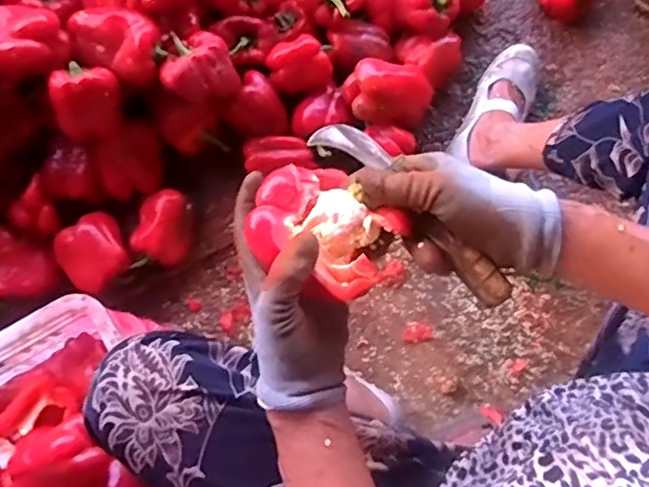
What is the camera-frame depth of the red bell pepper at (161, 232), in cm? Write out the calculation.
Edges: (164, 189), (164, 266)
Real size across the line of sight ≈ 11.2 cm
Size in pixels = 266 − 189 = 77 px
Focal length ≈ 620 px
Distance from the camera = focal length × real size / size in pixels = 620 × 11.2 / 77 = 90.2 cm
